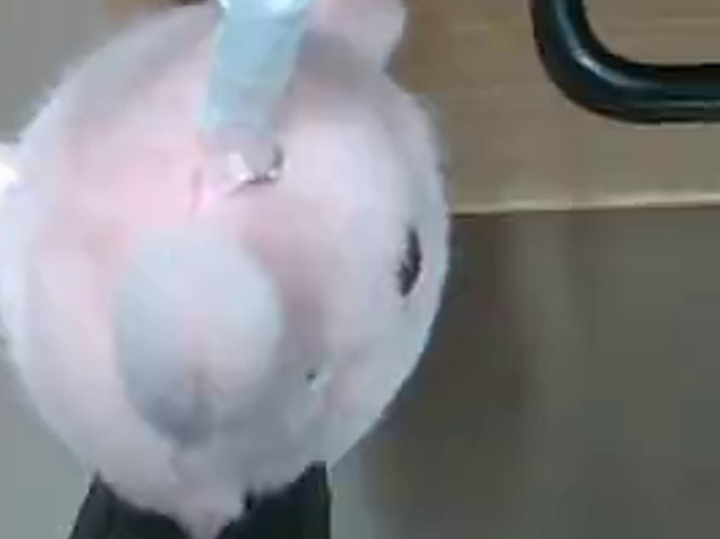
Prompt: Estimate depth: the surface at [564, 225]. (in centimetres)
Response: Approx. 42.5 centimetres.

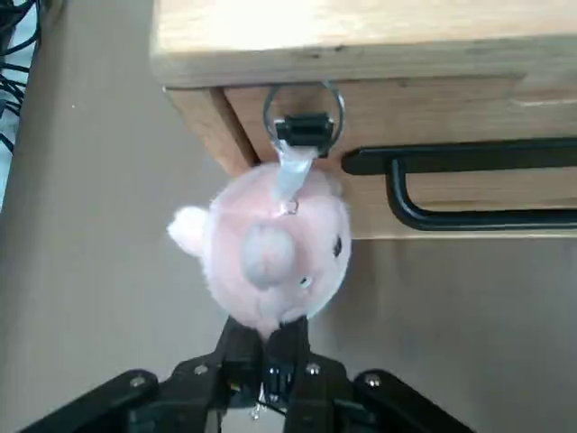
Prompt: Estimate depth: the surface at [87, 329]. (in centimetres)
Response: Approx. 41.4 centimetres.

